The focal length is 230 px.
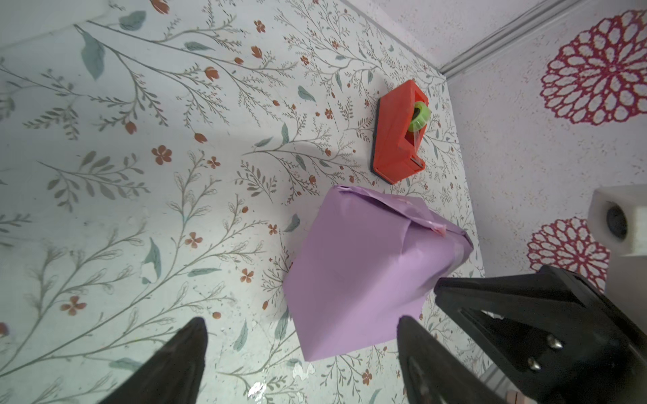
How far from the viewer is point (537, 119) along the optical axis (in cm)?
56.4

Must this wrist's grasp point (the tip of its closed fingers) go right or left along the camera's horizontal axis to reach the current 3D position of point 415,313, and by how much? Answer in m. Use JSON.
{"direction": "right", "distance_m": 0.093}

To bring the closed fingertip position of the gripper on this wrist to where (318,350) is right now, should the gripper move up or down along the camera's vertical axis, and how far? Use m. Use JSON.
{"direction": "down", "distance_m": 0.060}

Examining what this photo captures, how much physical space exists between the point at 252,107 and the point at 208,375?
0.839ft

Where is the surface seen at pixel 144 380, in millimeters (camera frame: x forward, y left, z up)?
(63, 45, -47)

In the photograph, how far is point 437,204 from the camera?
19.71 inches

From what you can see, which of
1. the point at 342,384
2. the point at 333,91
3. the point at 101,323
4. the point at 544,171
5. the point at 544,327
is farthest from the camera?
the point at 544,171

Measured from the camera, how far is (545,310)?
14.2cm

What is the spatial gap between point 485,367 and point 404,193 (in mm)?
411

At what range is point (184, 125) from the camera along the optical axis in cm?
22.1

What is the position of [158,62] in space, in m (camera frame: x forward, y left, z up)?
(0.218, 0.143, 0.124)

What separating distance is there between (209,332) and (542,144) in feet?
2.59

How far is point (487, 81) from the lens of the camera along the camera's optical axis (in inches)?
25.27

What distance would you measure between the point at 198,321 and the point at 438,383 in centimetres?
8.6

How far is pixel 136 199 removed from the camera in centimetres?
19.0

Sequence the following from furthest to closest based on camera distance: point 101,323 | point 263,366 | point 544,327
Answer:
1. point 263,366
2. point 101,323
3. point 544,327

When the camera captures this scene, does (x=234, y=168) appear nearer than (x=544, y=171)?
Yes

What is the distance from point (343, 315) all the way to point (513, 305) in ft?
0.37

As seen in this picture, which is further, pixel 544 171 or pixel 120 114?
pixel 544 171

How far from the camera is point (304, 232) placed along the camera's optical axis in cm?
27.6

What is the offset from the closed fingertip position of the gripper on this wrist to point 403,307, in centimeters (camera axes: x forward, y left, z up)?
(8.1, -7.4, -2.8)

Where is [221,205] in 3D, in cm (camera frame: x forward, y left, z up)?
(22.8, 8.6, -0.5)

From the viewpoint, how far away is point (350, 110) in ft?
1.21

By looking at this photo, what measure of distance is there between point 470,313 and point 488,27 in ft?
2.35

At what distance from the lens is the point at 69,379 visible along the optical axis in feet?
0.50

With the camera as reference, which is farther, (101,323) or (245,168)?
(245,168)

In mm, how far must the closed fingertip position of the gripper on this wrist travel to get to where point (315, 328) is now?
95
